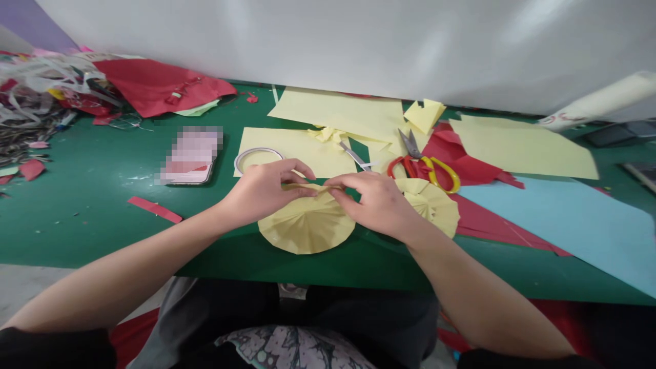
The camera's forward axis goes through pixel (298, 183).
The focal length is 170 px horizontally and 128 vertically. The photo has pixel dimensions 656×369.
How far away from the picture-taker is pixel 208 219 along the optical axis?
145 millimetres

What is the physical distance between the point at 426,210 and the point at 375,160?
138 millimetres

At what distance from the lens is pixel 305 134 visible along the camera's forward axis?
1.084 ft

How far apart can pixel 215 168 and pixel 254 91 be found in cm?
29.2

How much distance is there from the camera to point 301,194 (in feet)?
0.622

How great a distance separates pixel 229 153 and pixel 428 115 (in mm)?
418

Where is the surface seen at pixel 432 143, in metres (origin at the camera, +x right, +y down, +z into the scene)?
(0.282, -0.111, 0.349)

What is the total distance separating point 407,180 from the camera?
0.269 m

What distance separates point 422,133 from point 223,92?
0.453 metres

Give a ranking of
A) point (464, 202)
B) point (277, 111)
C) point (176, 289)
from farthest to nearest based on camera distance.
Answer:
point (277, 111) → point (464, 202) → point (176, 289)

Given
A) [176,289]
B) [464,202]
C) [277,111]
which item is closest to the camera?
[176,289]

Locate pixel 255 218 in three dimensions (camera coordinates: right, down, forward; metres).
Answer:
(-0.040, 0.043, 0.154)

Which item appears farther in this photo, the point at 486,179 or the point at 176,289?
the point at 486,179

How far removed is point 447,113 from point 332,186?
1.467 ft

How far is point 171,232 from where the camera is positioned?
0.147 meters

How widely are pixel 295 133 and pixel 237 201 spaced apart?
0.801 feet

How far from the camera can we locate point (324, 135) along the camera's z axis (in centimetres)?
32.6

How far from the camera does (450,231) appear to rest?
229 millimetres

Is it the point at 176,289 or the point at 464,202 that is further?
the point at 464,202

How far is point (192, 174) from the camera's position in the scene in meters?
0.259

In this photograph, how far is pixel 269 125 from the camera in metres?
0.339

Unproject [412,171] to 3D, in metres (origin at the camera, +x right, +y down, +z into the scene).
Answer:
(0.204, -0.026, 0.297)
